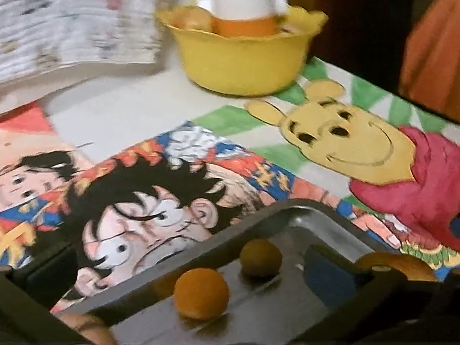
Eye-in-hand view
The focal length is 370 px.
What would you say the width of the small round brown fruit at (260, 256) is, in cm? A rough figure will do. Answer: I'd estimate 3 cm.
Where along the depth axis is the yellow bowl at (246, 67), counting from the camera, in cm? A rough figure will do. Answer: Depth: 43 cm.
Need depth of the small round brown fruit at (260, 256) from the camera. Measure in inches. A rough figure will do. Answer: Approximately 10 in.
